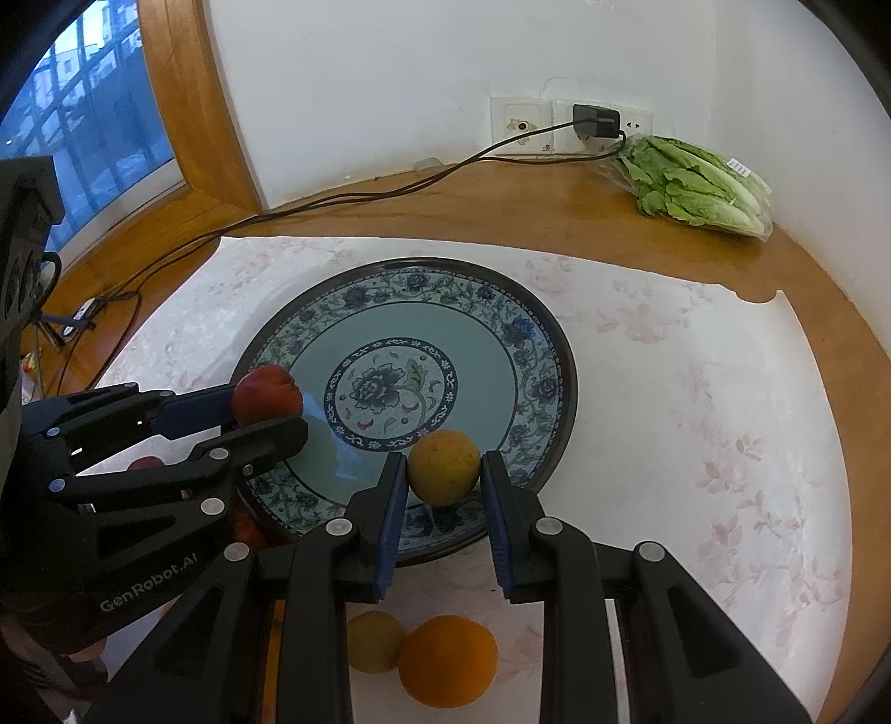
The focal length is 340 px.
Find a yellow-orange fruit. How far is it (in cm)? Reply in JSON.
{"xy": [443, 466], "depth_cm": 10.8}
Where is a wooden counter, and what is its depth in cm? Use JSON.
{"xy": [502, 218], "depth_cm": 28.9}
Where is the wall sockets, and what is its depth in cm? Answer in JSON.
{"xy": [562, 141], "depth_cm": 38.3}
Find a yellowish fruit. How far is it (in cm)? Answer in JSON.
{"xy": [373, 641], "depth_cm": 8.6}
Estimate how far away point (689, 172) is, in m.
0.25
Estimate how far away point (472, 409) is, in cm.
15.3
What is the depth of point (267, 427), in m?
0.12
